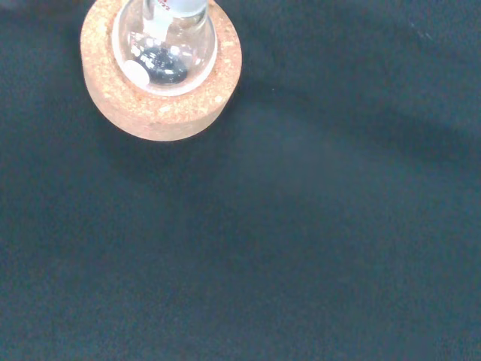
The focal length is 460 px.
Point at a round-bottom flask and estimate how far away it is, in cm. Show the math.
Location: (164, 41)
Edge pixels: (113, 48), (217, 48)
Apparent span = 217 - 113 = 104 px
True span ≈ 5.0 cm
Distance = focal length * true span / apparent span = 460 * 5.0 / 104 = 22.1 cm
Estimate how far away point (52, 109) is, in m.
0.234
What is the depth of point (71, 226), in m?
0.224
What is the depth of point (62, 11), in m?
0.248
